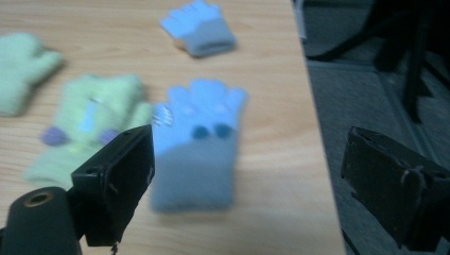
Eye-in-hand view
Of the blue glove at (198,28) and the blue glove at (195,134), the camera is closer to the blue glove at (195,134).
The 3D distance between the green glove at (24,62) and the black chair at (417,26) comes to 1318 mm.
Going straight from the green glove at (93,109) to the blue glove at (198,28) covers 165 mm.
